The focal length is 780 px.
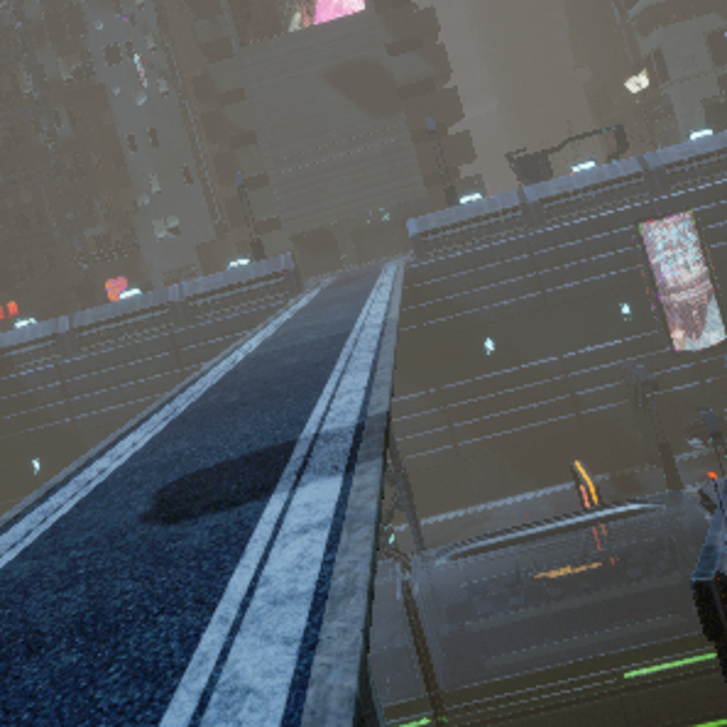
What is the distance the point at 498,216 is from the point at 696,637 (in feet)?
69.5

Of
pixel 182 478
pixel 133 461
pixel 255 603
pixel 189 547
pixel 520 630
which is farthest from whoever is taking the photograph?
pixel 520 630

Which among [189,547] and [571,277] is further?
[571,277]

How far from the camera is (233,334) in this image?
38.9 m

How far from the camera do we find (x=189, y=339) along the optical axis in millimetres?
38887

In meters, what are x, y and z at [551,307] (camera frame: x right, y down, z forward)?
(8.98, -2.92, 37.78)

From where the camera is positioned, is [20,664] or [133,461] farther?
[133,461]

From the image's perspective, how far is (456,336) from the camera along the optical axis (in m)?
38.3

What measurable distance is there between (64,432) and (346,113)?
2431cm

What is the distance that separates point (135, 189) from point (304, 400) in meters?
42.4

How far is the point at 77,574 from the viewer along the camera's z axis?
290 inches

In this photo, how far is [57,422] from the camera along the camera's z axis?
4016 centimetres

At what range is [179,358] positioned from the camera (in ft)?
128

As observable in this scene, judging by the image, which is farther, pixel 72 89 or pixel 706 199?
pixel 72 89

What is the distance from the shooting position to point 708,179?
1433 inches

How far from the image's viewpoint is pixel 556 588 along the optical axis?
889 inches

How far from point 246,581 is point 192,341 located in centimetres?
3375

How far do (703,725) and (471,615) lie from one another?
660 centimetres

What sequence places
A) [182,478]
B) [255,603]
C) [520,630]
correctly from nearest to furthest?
[255,603], [182,478], [520,630]

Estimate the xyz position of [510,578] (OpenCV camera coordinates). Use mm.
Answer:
(4125, 5829, 23836)

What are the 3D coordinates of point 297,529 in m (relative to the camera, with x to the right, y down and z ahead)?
(-0.56, 1.31, 6.88)

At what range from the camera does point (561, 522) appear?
73.8 ft

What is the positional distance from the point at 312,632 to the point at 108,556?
3.13 m
